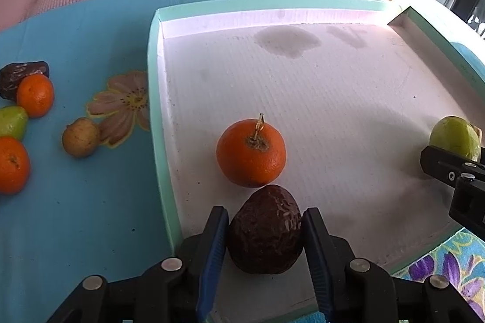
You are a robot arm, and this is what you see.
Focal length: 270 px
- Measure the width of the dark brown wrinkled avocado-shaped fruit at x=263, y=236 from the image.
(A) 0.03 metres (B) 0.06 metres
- (A) 0.03 metres
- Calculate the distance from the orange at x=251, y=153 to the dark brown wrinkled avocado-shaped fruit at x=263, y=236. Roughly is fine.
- 0.04 metres
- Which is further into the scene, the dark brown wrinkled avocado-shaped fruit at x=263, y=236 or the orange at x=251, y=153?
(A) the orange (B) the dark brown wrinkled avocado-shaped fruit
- (A) the orange
